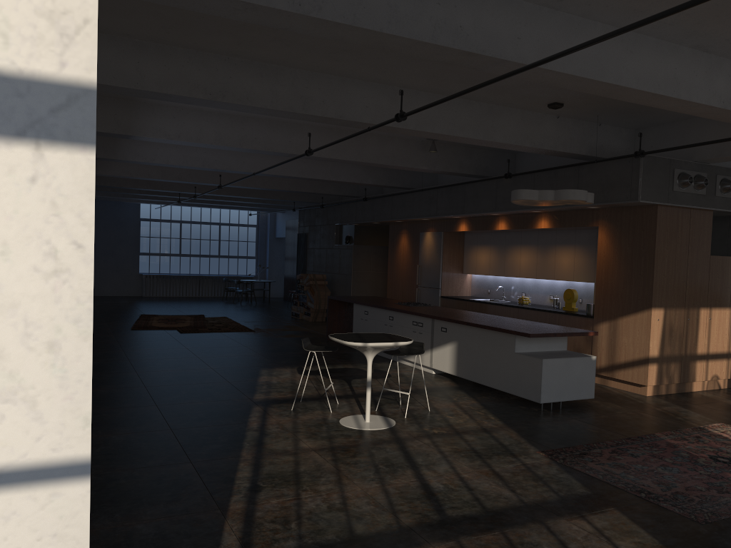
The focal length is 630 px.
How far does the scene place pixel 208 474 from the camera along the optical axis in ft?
17.0

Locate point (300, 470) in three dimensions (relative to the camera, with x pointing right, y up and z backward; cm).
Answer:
(-77, -155, -536)

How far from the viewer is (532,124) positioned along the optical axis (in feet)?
29.3

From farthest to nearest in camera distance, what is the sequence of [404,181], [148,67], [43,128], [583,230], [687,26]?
[404,181]
[583,230]
[148,67]
[687,26]
[43,128]

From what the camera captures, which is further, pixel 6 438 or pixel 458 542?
pixel 458 542

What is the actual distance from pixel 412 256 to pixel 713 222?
259 inches

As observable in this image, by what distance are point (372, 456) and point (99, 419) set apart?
3053 mm

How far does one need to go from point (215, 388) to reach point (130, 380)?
129 cm

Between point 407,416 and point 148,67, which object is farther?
point 407,416

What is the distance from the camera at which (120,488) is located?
481 centimetres

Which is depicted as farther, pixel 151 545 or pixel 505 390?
pixel 505 390

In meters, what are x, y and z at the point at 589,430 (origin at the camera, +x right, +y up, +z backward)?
(2.18, -1.58, -7.00)

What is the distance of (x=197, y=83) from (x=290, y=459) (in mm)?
4077

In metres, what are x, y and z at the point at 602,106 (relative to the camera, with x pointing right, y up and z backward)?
(2.83, 2.44, -8.50)

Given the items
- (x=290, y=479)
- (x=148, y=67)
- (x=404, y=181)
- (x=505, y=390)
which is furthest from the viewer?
(x=404, y=181)

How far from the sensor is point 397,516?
4473 millimetres

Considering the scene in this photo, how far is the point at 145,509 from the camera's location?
4.45m

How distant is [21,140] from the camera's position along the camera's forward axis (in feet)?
3.68

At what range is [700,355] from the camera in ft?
30.9

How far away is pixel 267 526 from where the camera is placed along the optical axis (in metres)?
4.24

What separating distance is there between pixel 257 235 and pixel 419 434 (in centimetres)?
2103

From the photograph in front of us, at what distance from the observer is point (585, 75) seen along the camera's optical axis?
218 inches

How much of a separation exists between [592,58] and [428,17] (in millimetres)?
1682
